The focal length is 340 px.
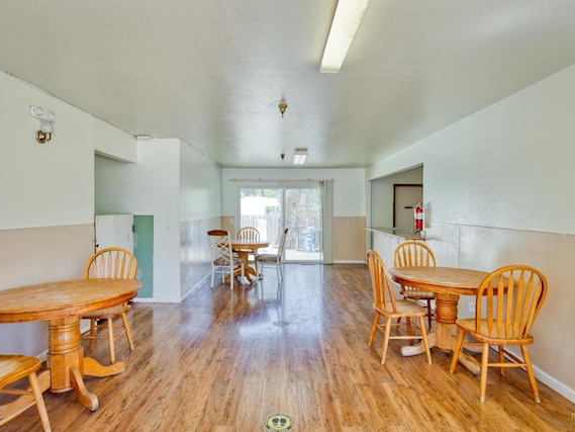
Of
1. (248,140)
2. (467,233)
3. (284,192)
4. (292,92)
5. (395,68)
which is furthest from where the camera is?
(284,192)

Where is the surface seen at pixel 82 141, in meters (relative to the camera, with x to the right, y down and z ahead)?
(-2.07, -0.76, 3.36)

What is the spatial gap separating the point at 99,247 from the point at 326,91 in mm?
2971

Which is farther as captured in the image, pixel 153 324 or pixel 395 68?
pixel 153 324

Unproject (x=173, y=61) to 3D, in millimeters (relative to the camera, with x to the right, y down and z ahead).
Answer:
(-771, -1044, 2255)

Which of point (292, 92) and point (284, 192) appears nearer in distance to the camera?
point (292, 92)

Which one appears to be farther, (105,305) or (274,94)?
(274,94)

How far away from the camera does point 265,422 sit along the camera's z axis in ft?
6.79

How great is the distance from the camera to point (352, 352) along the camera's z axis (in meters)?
3.08

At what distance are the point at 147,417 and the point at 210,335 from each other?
54.5 inches

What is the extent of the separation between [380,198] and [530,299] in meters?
5.61

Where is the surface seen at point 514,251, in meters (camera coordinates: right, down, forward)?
(1.96, 0.30, 2.92)

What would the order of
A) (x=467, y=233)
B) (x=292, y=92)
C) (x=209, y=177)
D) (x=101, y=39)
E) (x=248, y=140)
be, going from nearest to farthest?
(x=101, y=39)
(x=292, y=92)
(x=467, y=233)
(x=248, y=140)
(x=209, y=177)

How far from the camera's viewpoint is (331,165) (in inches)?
296

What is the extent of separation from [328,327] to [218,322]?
1267 mm

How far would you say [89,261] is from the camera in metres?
3.05

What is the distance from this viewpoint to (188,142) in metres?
4.95

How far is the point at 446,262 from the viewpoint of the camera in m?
4.11

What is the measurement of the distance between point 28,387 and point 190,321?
169cm

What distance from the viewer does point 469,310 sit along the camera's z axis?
11.7 ft

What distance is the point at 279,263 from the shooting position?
5889mm

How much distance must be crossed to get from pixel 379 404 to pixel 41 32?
3.09 meters

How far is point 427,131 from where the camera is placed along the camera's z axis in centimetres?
435
